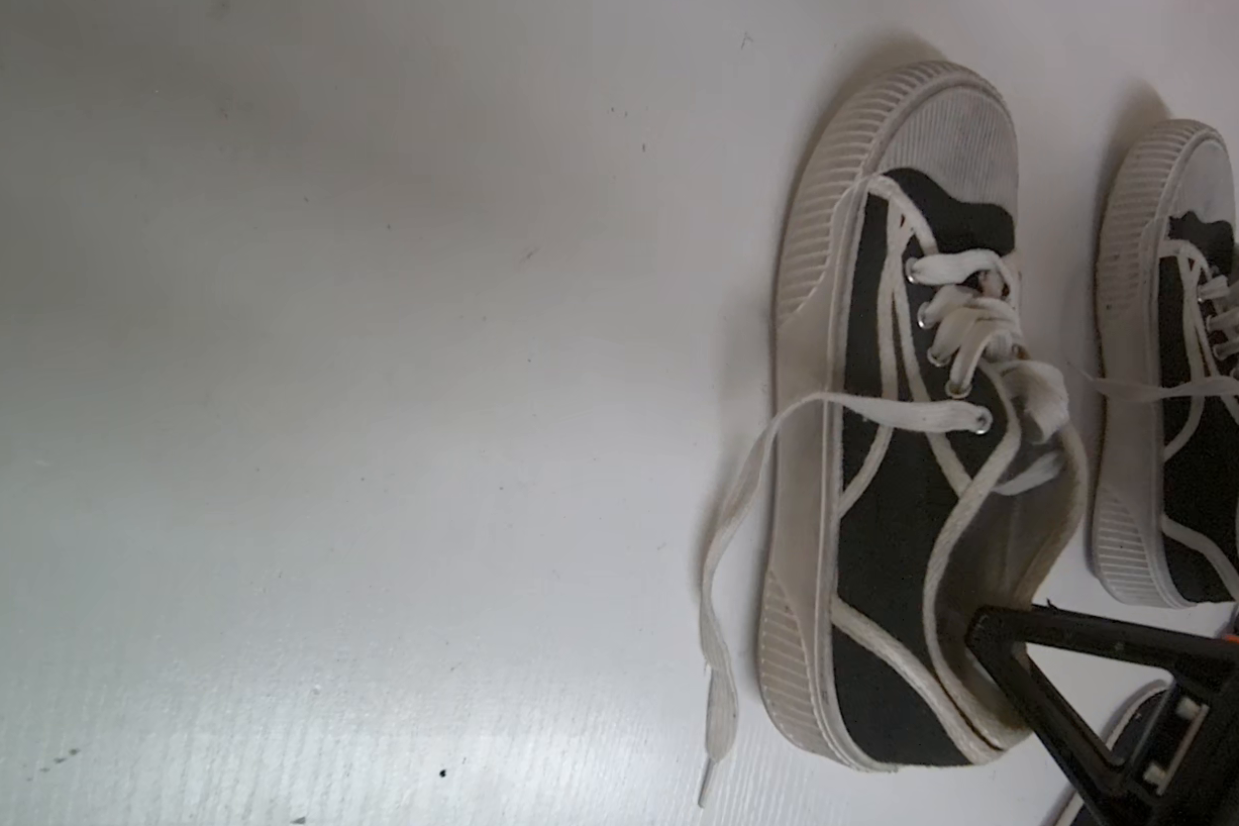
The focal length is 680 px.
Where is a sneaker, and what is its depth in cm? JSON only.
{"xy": [927, 449], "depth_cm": 21.3}
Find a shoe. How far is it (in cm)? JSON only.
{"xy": [1217, 344], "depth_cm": 34.8}
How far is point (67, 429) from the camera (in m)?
0.15
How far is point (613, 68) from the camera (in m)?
0.21
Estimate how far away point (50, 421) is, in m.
0.15
